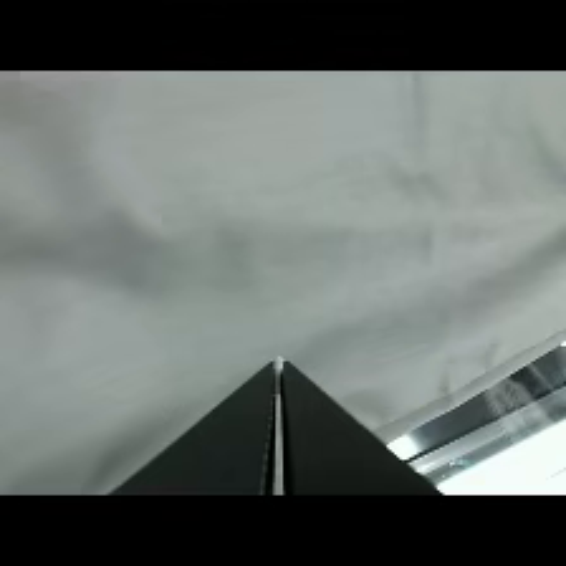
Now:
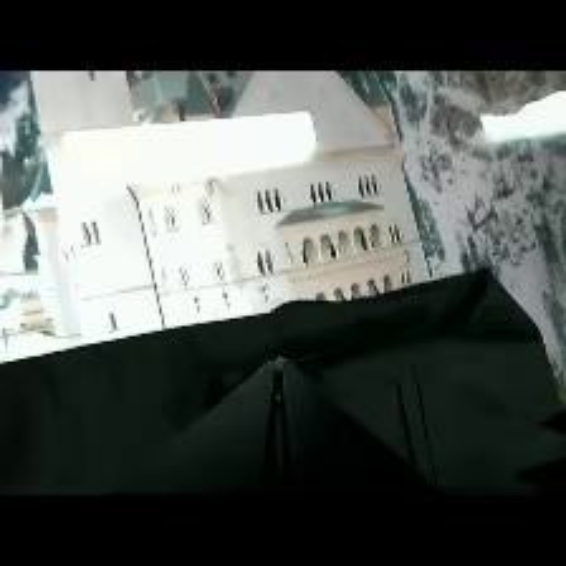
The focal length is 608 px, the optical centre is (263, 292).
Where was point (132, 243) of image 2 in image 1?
out of view
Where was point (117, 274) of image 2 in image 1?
out of view
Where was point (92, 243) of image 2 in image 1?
out of view
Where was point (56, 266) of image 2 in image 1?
out of view
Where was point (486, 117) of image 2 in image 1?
out of view
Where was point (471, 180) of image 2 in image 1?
out of view
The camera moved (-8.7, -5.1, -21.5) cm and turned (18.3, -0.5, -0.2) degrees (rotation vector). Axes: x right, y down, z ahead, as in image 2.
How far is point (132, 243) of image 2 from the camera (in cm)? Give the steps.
In image 1: out of view, so can't triangulate
Depth: about 45.0 cm
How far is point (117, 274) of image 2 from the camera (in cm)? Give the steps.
In image 1: out of view, so can't triangulate
Depth: about 44.4 cm
